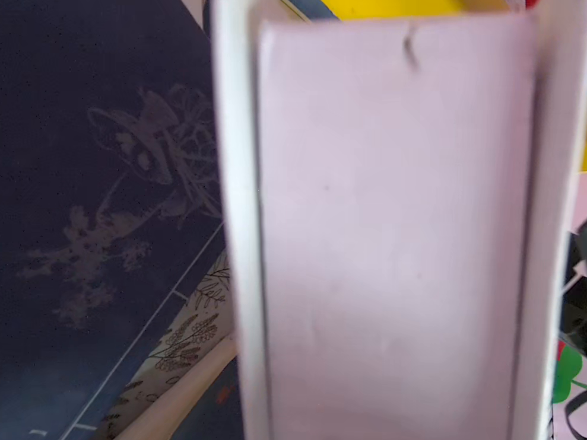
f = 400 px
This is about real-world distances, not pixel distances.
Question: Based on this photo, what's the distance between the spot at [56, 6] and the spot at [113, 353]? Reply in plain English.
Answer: Straight line: 10.7 cm.

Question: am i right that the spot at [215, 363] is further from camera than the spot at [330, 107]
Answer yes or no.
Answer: Yes.

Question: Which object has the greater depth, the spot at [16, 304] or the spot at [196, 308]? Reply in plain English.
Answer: The spot at [196, 308] lies farther out.

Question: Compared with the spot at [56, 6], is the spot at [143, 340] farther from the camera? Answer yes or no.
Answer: Yes.

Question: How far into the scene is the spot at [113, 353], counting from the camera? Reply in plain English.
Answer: It's 16.1 cm away.

